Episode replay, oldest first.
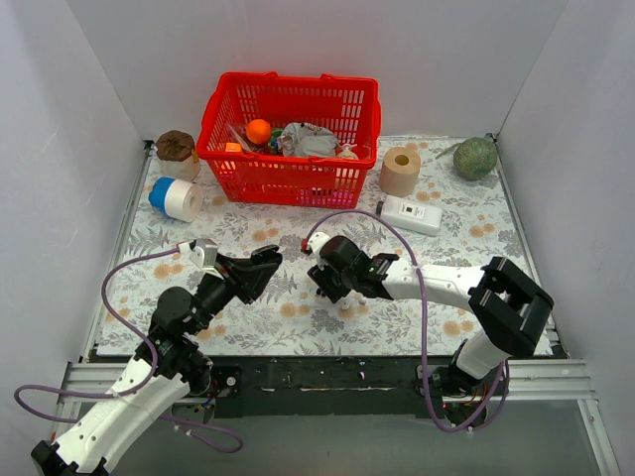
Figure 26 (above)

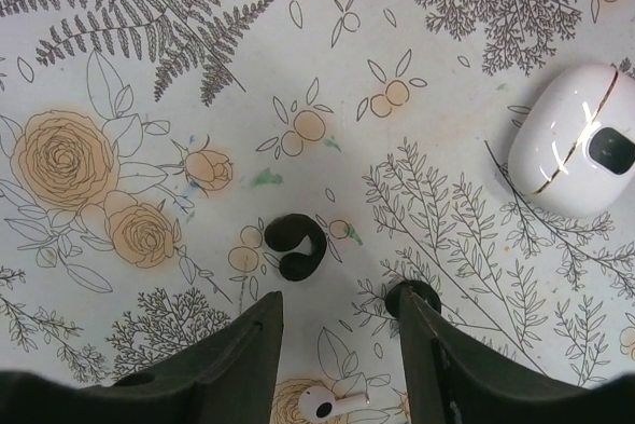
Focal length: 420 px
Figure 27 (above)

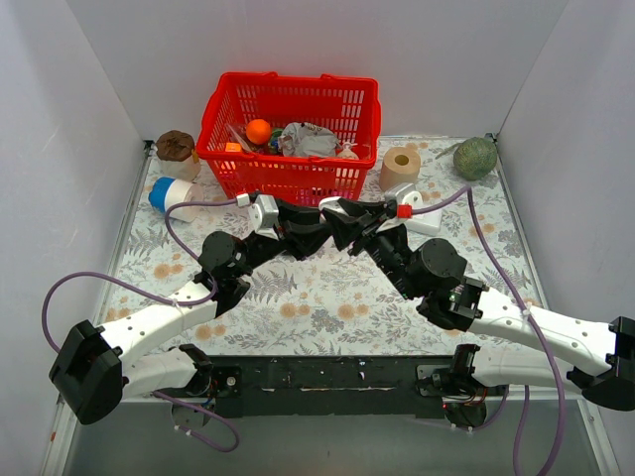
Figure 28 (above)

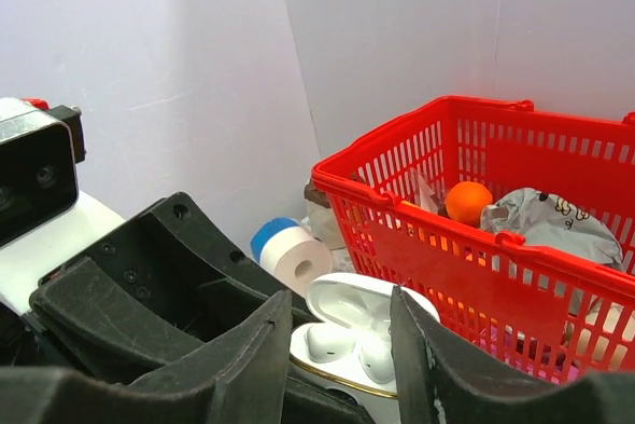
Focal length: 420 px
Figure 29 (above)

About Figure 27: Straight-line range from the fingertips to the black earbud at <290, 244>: 3.8 centimetres.
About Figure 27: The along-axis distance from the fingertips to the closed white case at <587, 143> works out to 4.2 centimetres.
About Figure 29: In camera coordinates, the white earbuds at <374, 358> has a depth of 14.5 centimetres.
